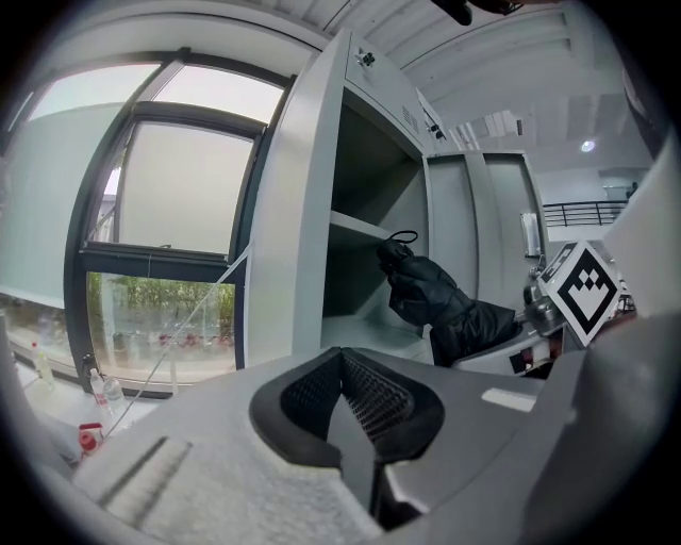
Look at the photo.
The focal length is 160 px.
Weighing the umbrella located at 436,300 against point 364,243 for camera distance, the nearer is the umbrella located at 436,300.
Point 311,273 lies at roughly 0.148 metres from the camera.
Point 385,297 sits 0.409 metres from the camera.
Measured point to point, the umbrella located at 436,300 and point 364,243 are 0.245 metres apart.
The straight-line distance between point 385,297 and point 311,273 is 0.307 metres.
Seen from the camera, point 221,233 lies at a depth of 0.693 metres.
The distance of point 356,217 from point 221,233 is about 0.674 metres.
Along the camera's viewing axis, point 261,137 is 0.721 metres out.
